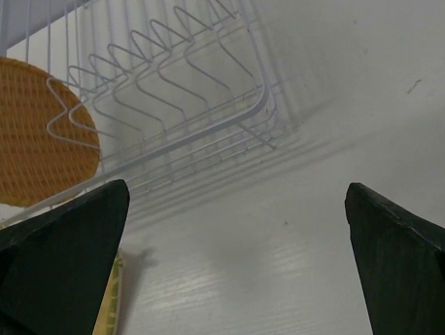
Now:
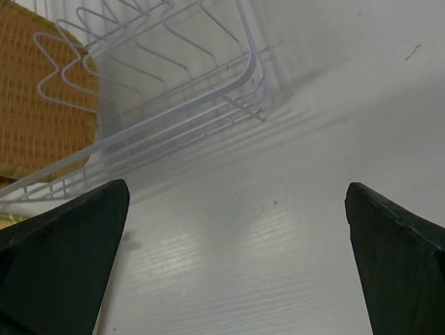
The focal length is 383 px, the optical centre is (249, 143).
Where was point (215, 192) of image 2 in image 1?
[229, 213]
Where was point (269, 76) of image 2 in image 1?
[281, 107]
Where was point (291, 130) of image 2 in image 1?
[301, 156]
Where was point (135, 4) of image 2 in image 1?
[160, 41]
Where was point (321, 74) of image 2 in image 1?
[328, 105]
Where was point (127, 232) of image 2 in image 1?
[144, 249]
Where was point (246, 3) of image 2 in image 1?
[260, 41]
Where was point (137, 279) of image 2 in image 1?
[153, 295]
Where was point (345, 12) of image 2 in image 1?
[351, 50]
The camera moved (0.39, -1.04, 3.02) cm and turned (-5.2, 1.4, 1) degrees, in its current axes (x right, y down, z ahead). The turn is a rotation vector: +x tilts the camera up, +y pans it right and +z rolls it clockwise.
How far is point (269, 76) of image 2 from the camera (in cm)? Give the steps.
In image 1: (281, 107)
Lens distortion: small
With the camera's turn undone = (281, 107) rotated by (5.2, -1.4, -1) degrees = (271, 71)
Disparity in y = 71 - 76 = -5 px, too small to triangulate
Depth ~ 38.0 cm
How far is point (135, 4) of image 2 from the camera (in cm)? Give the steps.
In image 1: (160, 41)
Lens distortion: small
With the camera's turn undone = (160, 41) rotated by (5.2, -1.4, -1) degrees = (145, 4)
Disparity in x = 145 - 135 = 10 px
Pixels from centre = 145 - 249 = -104 px
Depth = (focal length * move right - pixels from centre * move ahead) / disparity = (383 * 0.39 - (-104) * 3.02) / 10 = (149.37 - (-314.08)) / 10 = 463.45 / 10 = 46.3 cm
